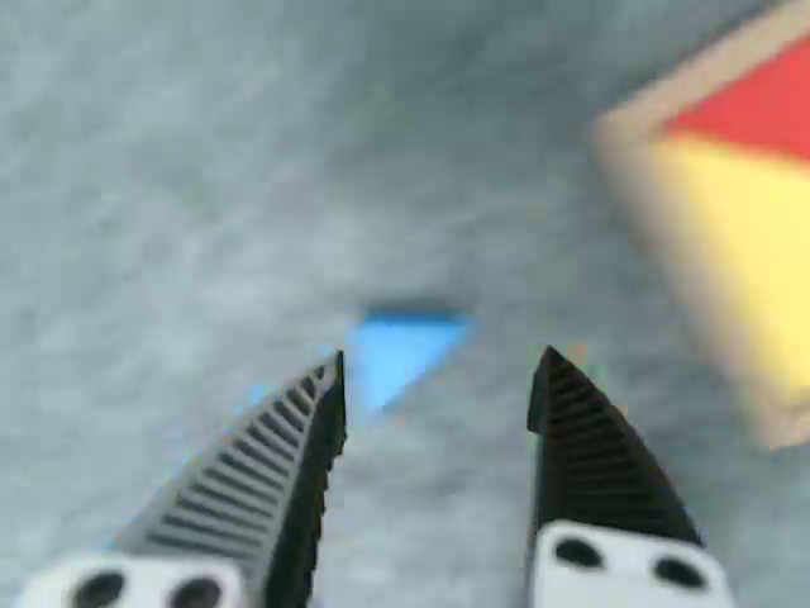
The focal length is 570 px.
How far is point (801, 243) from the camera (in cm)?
15.3
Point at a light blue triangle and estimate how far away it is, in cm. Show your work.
Position in the image: (398, 347)
Opposite edges: (369, 316), (419, 375)
Apparent span = sqrt((419 - 369)**2 + (375 - 316)**2) = 77 px
Real span ~ 2.4 cm
Depth = focal length * real span / apparent span = 570 * 2.4 / 77 = 17.8 cm
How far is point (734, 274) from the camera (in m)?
0.158
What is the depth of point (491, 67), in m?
0.143
